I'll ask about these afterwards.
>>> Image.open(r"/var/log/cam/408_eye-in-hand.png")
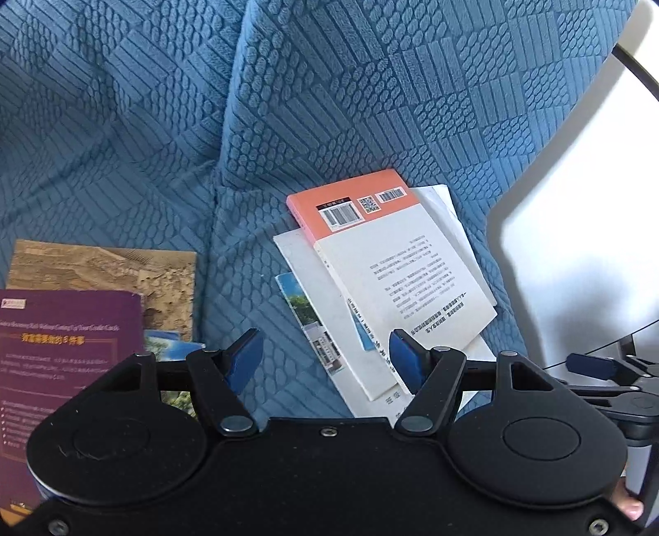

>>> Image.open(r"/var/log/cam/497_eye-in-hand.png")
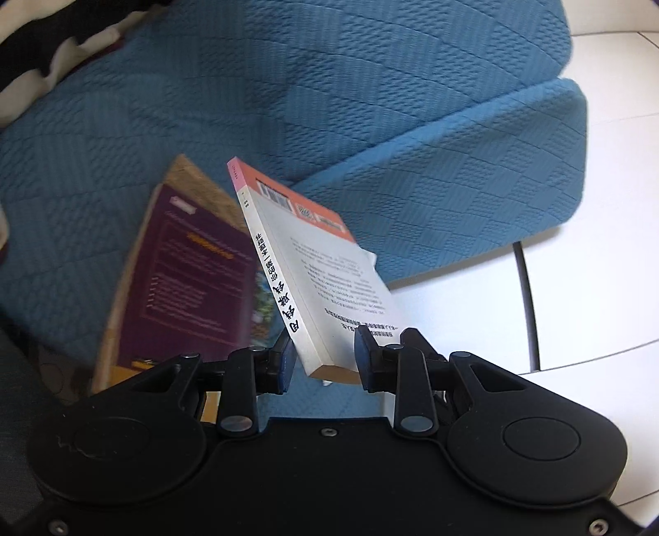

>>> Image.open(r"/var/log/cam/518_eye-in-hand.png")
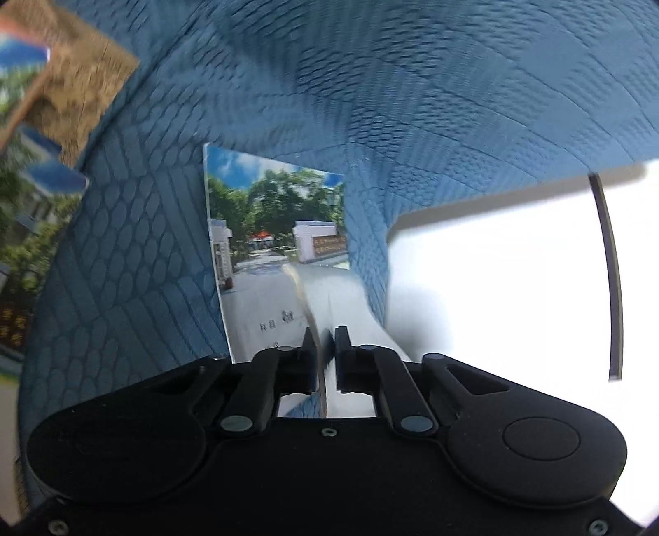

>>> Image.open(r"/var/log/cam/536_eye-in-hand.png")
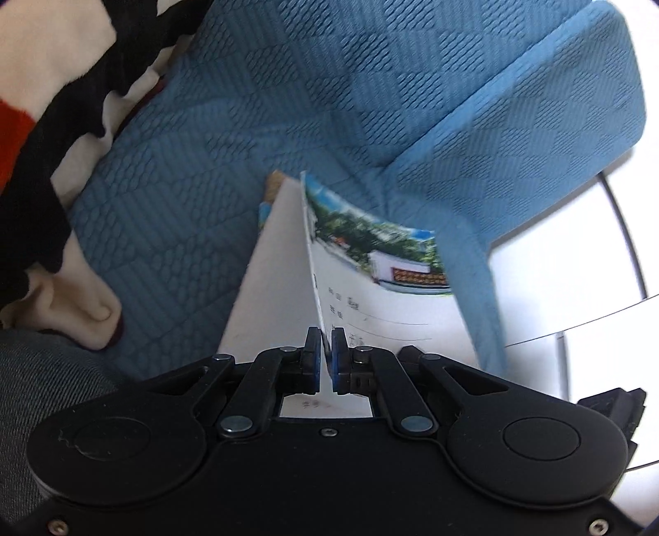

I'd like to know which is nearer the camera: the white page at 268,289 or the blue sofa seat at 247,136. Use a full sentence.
Comparing how far the white page at 268,289 and the blue sofa seat at 247,136 are from the camera, the nearer is the white page.
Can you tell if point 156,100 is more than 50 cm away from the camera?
No
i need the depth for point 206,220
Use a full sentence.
Looking through the camera, point 206,220 is about 27.7 cm away.
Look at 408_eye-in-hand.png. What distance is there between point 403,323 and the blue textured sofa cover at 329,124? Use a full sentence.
A string stretched from point 403,323 to the blue textured sofa cover at 329,124 would measure 20.0 cm.
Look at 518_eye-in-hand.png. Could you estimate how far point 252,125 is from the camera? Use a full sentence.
The distance between the lens and point 252,125 is 21.1 cm.
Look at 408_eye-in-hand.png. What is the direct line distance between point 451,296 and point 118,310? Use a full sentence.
The distance of point 451,296 from point 118,310 is about 31.6 cm.
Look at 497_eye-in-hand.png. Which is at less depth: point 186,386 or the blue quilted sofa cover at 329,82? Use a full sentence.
When point 186,386 and the blue quilted sofa cover at 329,82 are compared by distance to the camera, the closer is point 186,386.
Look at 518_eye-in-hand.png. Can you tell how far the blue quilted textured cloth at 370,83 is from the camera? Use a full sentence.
The camera sees the blue quilted textured cloth at 370,83 at a depth of 25.1 cm.
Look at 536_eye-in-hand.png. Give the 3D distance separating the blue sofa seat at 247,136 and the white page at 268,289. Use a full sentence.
The vector from the blue sofa seat at 247,136 to the white page at 268,289 has a length of 20.7 cm.
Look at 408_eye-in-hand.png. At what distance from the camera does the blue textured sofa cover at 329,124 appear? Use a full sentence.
From where the picture was taken, the blue textured sofa cover at 329,124 is about 27.2 cm away.
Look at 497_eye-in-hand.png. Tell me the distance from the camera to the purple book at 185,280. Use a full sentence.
The estimated depth of the purple book at 185,280 from the camera is 28.3 cm.
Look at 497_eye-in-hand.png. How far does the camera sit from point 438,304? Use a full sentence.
Point 438,304 sits 75.2 cm from the camera.
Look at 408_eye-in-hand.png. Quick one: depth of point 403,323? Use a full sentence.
The distance between the lens and point 403,323 is 27.9 cm.
